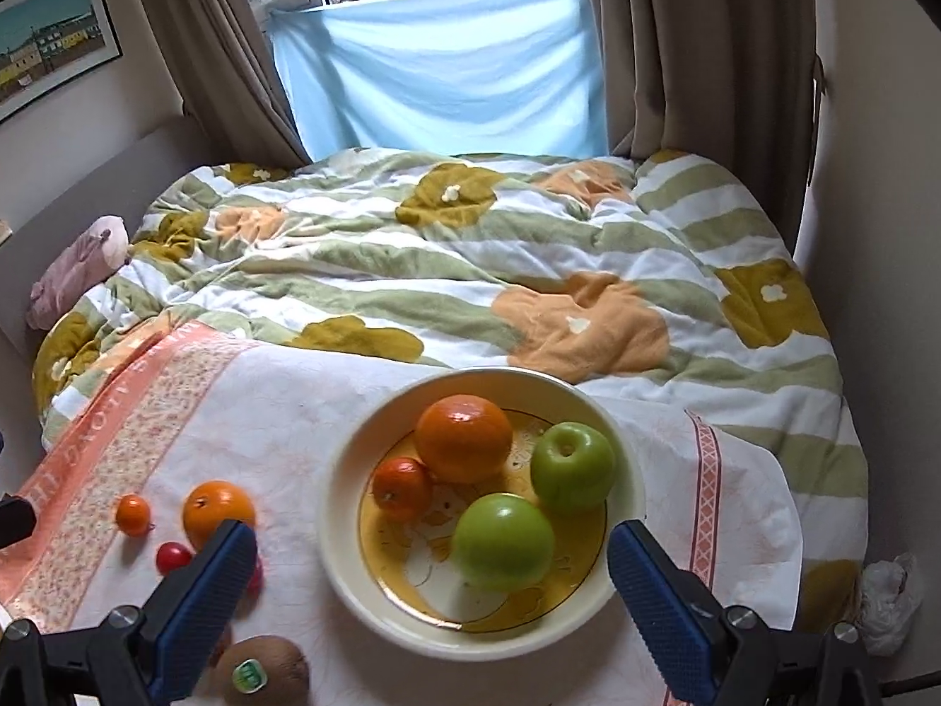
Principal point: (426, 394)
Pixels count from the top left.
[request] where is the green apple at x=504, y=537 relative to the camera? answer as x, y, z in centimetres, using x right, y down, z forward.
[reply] (3.8, 6.7, 20.6)
